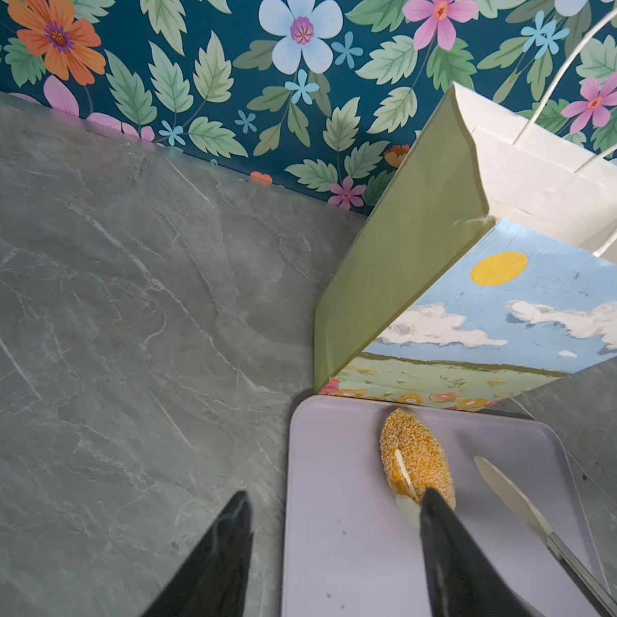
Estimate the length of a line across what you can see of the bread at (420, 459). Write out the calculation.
Physical size ≈ 6.3 cm
Opposite edges: (383, 469), (444, 453)
Size in pixels = sqrt((444 - 383)^2 + (469 - 453)^2) = 63 px
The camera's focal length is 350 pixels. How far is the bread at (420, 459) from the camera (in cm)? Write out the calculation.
Depth = focal length * physical size / size in pixels = 350 * 6.3 / 63 = 35.0 cm
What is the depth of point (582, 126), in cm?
46.5
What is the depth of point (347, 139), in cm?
47.6
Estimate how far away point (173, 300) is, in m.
0.365
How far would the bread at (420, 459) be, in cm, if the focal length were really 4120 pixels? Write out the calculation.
Depth = focal length * physical size / size in pixels = 4120 * 6.3 / 63 = 412.0 cm
